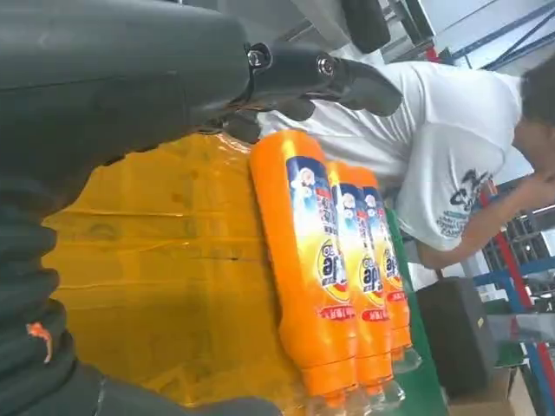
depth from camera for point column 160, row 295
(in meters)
~0.284 meters
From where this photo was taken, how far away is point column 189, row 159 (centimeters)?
~36.1 centimeters
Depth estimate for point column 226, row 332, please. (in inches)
~12.6 inches
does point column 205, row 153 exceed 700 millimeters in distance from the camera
no
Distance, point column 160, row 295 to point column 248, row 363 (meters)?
~0.103 meters
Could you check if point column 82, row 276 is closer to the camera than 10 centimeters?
no
